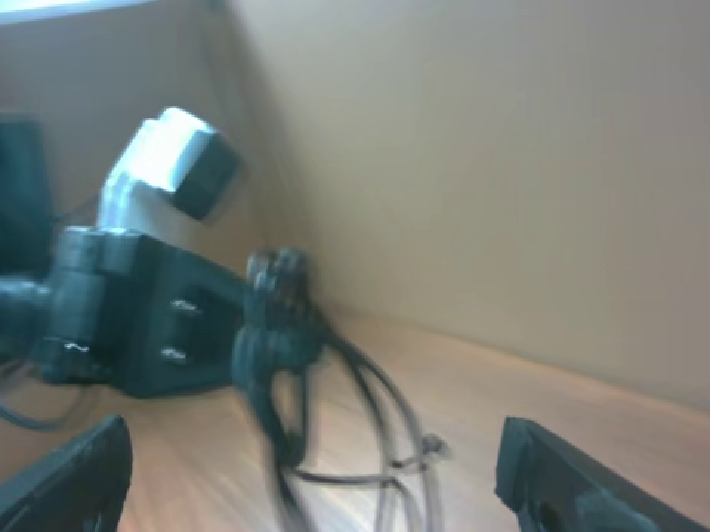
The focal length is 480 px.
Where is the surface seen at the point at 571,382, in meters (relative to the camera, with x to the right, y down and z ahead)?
(0.307, 0.165, 0.702)

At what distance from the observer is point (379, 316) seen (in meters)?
1.045

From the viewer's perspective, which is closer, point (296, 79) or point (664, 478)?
point (664, 478)

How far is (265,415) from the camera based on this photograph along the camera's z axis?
0.651 ft

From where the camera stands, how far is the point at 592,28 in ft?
1.721

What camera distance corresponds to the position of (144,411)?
90.9 centimetres

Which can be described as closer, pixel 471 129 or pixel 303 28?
pixel 471 129

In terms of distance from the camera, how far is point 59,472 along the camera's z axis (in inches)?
2.57

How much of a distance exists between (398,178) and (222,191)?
0.612 meters

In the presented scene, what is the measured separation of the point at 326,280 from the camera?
1154 millimetres

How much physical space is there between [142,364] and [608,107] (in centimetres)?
55.1

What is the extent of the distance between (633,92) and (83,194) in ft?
2.806

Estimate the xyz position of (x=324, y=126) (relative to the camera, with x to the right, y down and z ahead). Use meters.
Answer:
(-0.060, -0.269, 0.922)

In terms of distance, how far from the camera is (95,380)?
19.6 cm

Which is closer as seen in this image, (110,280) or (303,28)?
(110,280)

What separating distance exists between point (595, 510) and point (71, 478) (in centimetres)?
7.5

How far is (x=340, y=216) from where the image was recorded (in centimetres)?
100.1

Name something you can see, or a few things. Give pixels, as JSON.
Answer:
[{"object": "cables", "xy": [298, 371]}]
